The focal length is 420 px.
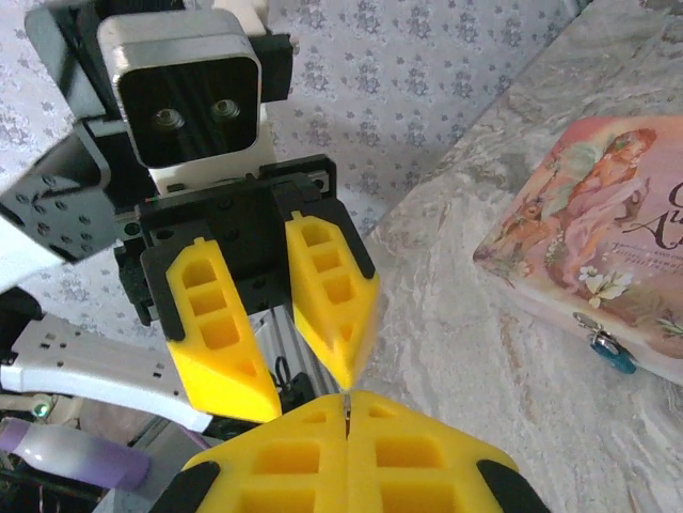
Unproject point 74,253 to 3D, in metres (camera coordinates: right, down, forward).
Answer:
(-0.166, -0.002, 0.255)

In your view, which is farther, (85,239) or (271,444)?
(85,239)

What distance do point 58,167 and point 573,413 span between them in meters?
0.41

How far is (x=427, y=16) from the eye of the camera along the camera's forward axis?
2.144 ft

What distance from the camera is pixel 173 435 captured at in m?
0.78

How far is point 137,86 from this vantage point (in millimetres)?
121

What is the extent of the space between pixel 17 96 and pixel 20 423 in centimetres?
50.8

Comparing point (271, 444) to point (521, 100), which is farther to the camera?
point (521, 100)

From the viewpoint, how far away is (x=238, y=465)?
0.06m

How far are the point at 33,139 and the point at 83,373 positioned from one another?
38.0 centimetres

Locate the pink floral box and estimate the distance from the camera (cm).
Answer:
[598,215], 32.4 cm

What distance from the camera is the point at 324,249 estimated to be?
0.514 feet

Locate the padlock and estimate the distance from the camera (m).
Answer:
(616, 358), 0.307 m

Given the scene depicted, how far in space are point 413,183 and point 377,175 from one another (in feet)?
0.25

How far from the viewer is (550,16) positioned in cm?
70.9

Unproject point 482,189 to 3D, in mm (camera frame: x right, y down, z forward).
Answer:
(192, -92, 571)

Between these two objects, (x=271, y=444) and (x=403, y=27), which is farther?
(x=403, y=27)

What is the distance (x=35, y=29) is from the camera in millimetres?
185

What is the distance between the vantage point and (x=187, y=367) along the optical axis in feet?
0.42
